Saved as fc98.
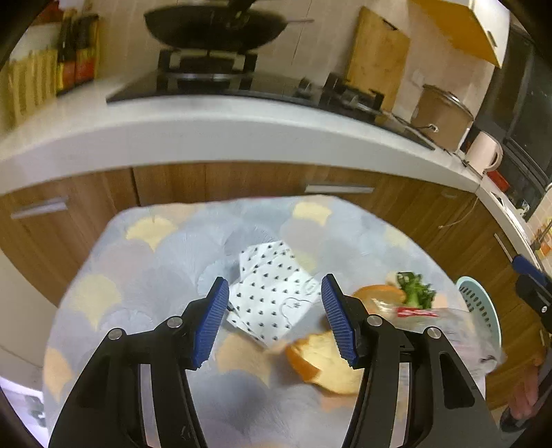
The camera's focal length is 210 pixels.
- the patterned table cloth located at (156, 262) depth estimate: 17.1cm
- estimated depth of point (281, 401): 12.5cm
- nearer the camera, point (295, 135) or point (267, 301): point (267, 301)
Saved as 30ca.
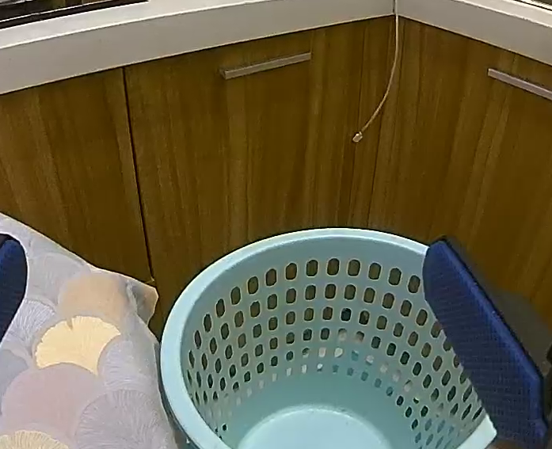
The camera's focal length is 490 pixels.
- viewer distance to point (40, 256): 34.2cm
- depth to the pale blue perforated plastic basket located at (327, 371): 55.0cm
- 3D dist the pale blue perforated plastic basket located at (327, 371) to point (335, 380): 1.7cm
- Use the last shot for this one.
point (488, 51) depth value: 61.5cm
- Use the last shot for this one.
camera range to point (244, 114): 66.2cm
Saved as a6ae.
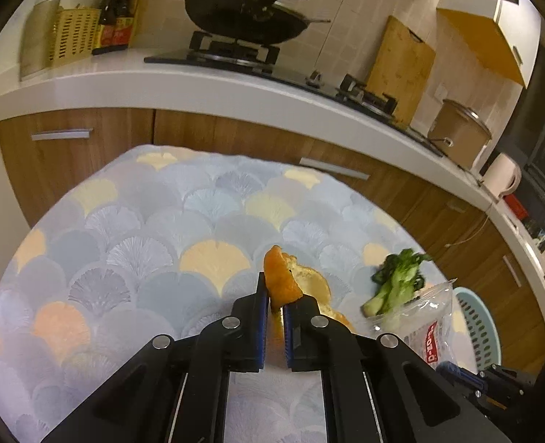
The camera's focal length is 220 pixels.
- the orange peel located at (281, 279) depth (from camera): 9.7cm
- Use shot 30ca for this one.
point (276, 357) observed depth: 52.3cm
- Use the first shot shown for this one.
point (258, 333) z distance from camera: 15.4cm
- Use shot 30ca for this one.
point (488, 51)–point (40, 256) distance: 61.2cm
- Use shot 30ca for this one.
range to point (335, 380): 55.4cm
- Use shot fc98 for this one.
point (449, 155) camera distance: 61.7cm
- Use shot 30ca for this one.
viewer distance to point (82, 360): 27.8cm
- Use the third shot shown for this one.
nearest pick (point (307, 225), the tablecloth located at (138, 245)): the tablecloth located at (138, 245)
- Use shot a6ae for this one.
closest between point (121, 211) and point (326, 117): point (121, 211)
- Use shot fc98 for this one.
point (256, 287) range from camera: 17.7cm
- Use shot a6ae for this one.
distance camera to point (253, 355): 6.8cm
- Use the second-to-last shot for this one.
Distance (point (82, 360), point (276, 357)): 27.7cm
